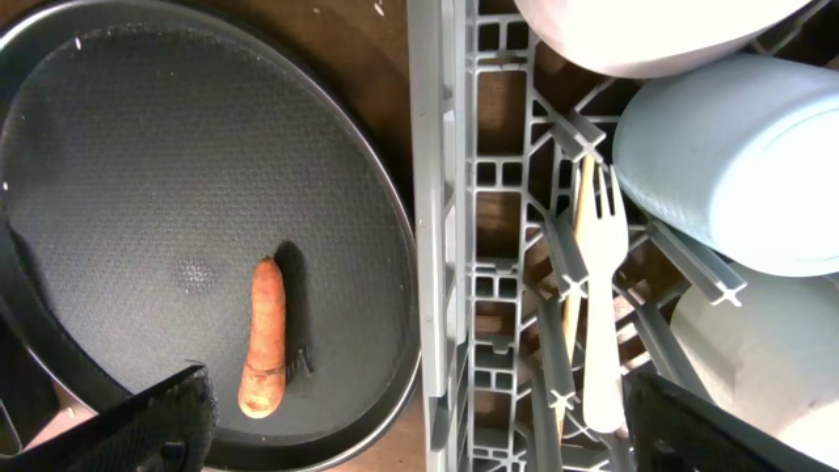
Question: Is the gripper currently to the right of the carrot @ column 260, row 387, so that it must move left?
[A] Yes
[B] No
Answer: [A] Yes

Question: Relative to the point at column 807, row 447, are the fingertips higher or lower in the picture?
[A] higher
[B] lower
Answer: [A] higher

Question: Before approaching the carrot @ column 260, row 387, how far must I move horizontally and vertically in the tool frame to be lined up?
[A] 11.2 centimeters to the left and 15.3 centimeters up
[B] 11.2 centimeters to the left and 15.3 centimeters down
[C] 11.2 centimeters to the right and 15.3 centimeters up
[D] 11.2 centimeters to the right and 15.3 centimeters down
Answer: [B] 11.2 centimeters to the left and 15.3 centimeters down

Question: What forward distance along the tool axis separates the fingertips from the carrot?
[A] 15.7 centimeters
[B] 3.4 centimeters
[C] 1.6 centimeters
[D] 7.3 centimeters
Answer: [A] 15.7 centimeters

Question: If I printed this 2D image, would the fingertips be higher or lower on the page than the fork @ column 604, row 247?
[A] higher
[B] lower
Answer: [B] lower

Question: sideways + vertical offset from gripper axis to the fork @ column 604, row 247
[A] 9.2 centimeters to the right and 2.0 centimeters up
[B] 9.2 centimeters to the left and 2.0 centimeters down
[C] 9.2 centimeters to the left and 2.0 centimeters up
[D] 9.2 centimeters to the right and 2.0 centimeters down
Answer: [D] 9.2 centimeters to the right and 2.0 centimeters down

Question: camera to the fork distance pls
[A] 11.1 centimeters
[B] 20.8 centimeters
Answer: [B] 20.8 centimeters

